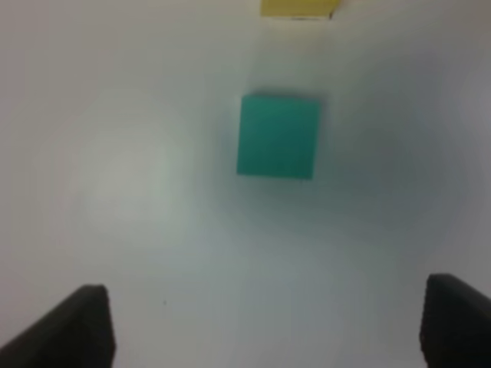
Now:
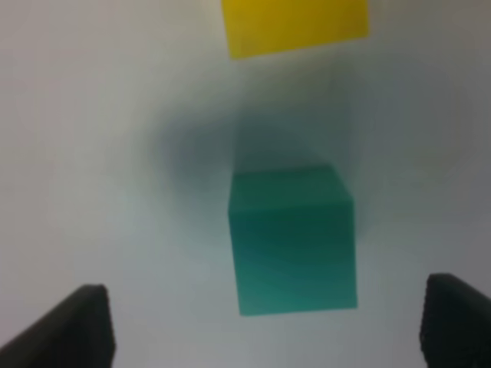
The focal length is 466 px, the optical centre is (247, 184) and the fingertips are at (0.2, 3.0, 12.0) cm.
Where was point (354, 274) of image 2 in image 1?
[311, 157]
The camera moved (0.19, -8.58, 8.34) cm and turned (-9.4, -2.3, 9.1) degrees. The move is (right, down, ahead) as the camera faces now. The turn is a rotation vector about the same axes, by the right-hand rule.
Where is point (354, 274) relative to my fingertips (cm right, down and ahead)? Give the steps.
In image 1: (311, 157)
Lens distortion: small
Without the rotation = (311, 157) rotated by (9.4, 2.3, -9.1) degrees = (321, 67)
Parallax in y = 67 - 274 = -207 px
Pixels from centre = 67 - 184 = -117 px
Depth = (focal length * move down - pixels from centre * move ahead) / parallax = (466 * (-8.58) - (-117) * 8.34) / (-207) = (-3998.28 - (-975.78)) / (-207) = -3022.5 / (-207) = 14.6 cm
Right of the camera = (x - centre x) * depth / focal length = (354 - 247) * 14.6 / 466 = 3.4 cm
Down from the camera = (y - centre y) * depth / focal length = (274 - 184) * 14.6 / 466 = 2.8 cm
Offset = (right, down, depth) - fingertips = (3.4, 2.8, 14.6) - (0.2, 3.0, 12.0) = (3.2, -0.2, 2.6) cm
Is that point where the fingertips would close? no
